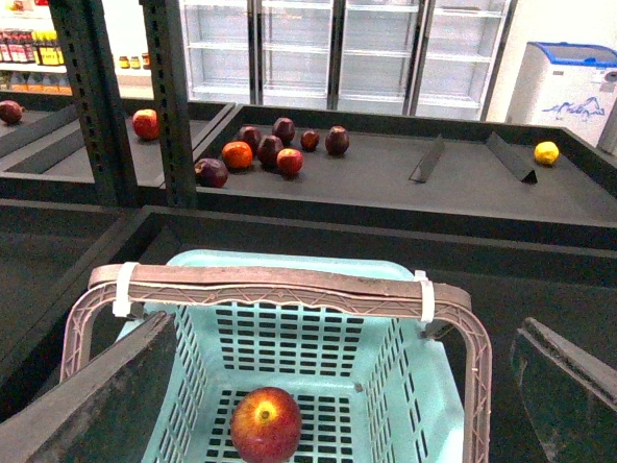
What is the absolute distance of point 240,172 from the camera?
1.198 metres

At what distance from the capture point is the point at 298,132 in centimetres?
152.9

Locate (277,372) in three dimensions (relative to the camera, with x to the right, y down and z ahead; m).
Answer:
(-0.040, 0.184, 0.539)

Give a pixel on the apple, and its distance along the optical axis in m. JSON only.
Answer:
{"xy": [267, 427], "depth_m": 0.424}

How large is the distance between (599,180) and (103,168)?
1331 mm

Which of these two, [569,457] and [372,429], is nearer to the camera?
[569,457]

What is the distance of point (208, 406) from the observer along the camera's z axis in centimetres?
51.2

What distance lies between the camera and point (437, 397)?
323 millimetres

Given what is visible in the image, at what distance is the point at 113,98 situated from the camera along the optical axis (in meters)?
0.760

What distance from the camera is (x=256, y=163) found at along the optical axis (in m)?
1.269

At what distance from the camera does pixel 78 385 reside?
6.9 cm

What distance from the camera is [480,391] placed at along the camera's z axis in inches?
10.23

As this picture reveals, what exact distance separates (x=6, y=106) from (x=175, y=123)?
108.8cm

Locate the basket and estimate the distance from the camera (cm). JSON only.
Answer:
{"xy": [432, 403], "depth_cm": 33.2}

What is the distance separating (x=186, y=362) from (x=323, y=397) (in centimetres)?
18.5

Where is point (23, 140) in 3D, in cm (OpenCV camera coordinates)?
(-91.4, -29.2, 132.0)

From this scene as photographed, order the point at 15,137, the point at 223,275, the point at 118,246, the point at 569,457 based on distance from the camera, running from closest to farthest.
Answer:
the point at 569,457, the point at 223,275, the point at 118,246, the point at 15,137

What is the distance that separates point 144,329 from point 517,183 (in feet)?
4.291

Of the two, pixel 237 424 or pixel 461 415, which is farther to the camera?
pixel 237 424
